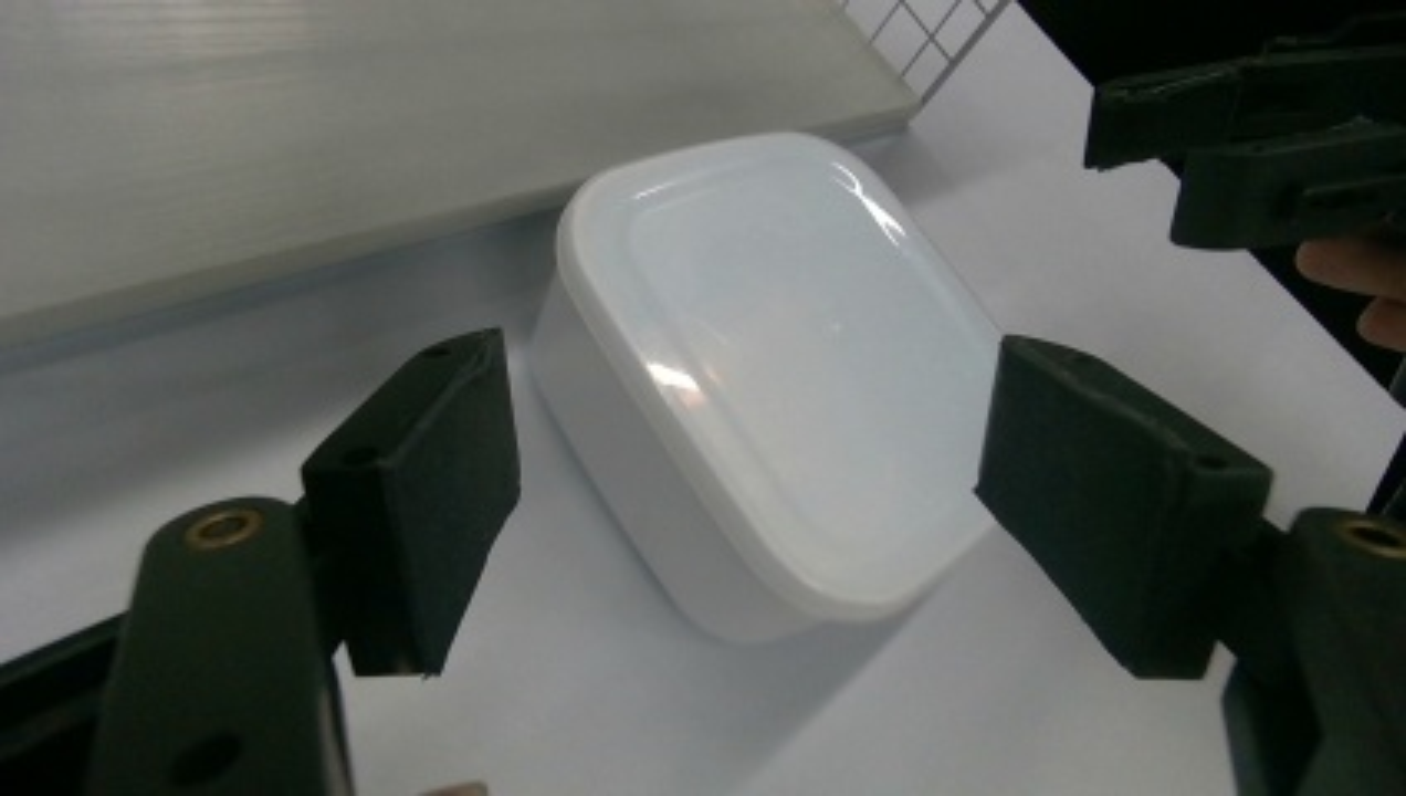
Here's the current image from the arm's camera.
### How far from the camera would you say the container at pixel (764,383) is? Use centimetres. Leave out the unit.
17.0

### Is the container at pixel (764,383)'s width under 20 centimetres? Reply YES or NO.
YES

